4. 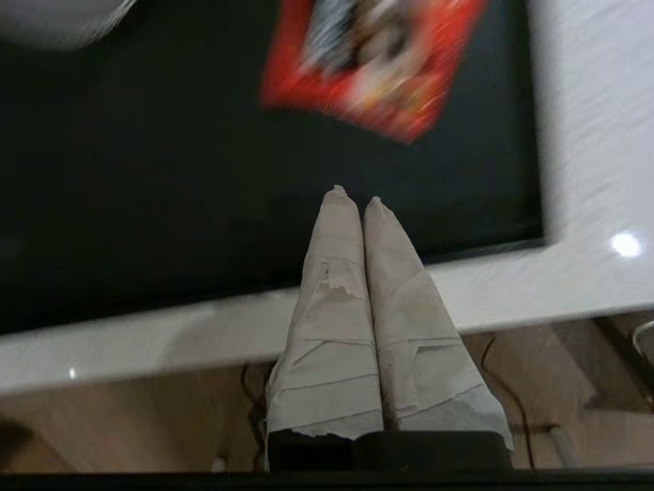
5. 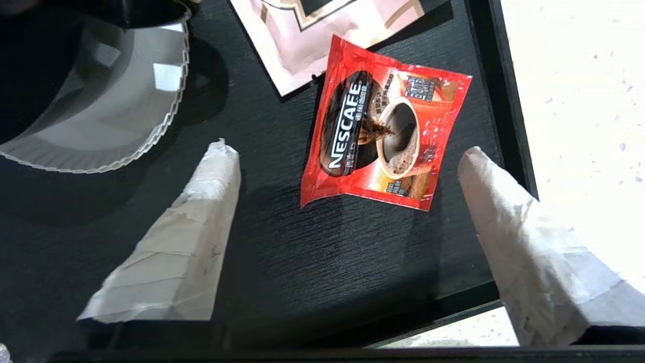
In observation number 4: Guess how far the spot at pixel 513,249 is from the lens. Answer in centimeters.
19.6 centimeters.
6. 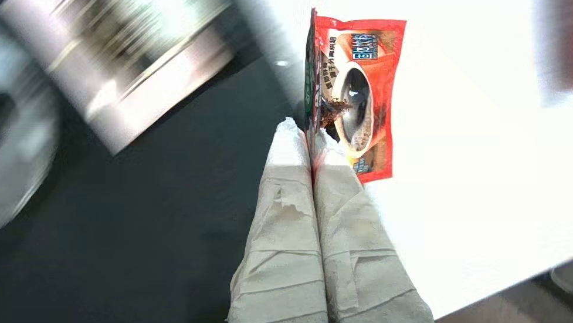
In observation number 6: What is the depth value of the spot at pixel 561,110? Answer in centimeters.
19.5 centimeters.
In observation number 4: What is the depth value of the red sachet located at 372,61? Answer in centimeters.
16.8 centimeters.
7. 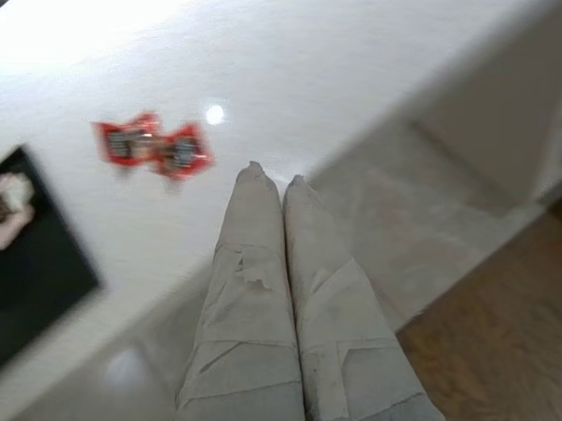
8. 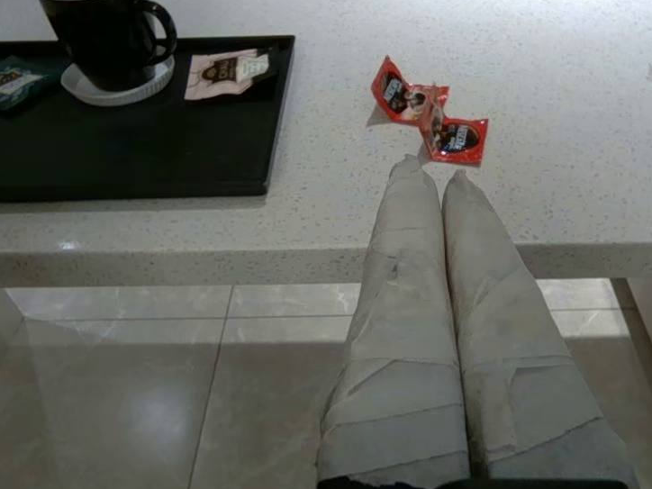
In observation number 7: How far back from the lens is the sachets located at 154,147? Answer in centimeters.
57.0 centimeters.
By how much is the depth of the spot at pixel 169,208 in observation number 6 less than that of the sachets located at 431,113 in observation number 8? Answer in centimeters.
28.5 centimeters.
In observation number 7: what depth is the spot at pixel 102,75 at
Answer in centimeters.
63.5 centimeters.
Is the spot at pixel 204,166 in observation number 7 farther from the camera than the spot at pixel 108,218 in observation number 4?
Yes.
